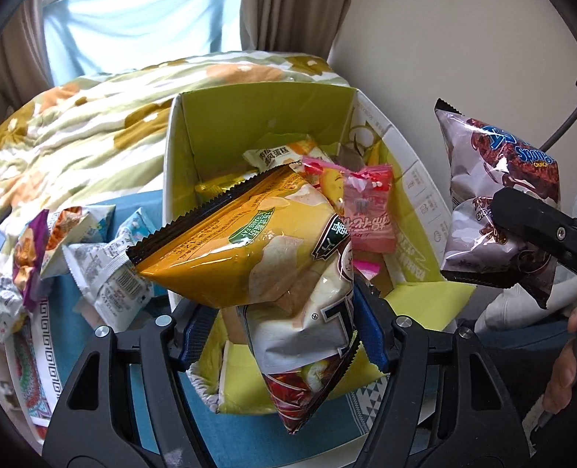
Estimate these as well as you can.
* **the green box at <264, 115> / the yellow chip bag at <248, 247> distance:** 251 mm
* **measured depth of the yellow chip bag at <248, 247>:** 64 mm
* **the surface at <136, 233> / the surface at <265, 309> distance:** 191 mm
